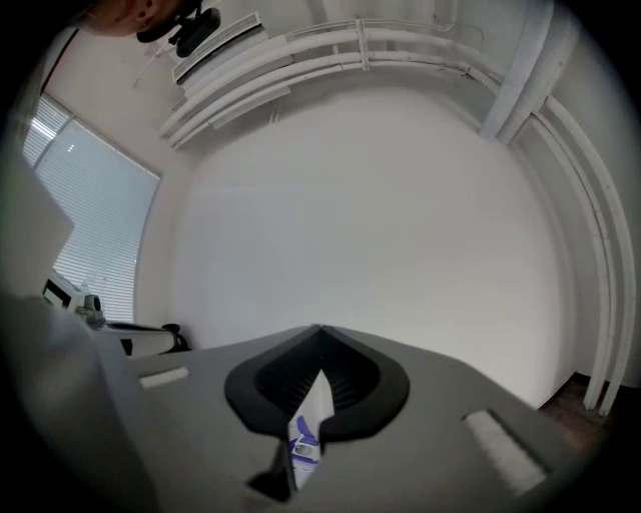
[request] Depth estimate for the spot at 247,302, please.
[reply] 27 inches
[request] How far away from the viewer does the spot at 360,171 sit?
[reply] 28 inches
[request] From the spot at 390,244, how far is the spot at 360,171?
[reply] 16 inches
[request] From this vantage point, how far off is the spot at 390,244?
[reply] 24 inches
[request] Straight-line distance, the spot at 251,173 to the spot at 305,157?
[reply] 16 inches
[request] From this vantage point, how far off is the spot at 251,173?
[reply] 36 inches
